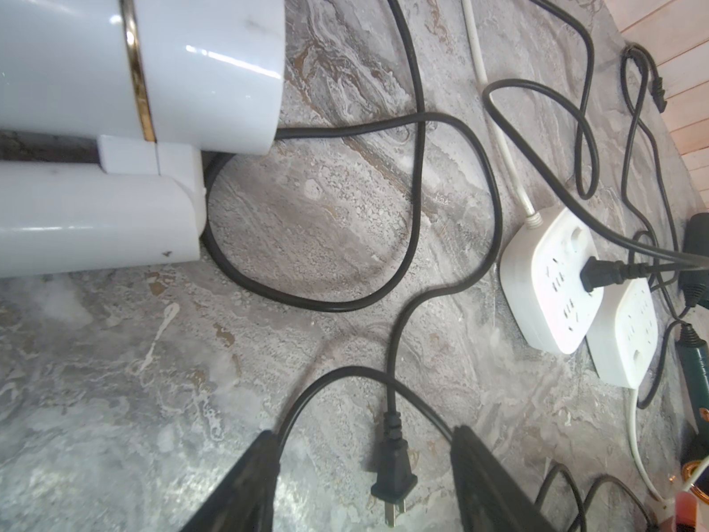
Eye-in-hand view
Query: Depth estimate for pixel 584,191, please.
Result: about 29.6 centimetres
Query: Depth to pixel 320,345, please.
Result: about 16.0 centimetres
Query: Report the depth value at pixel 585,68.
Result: about 31.4 centimetres
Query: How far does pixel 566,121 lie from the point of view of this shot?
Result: about 29.2 centimetres
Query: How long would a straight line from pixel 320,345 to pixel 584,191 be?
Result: about 30.8 centimetres
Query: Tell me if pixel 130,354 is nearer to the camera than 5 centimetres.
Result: no
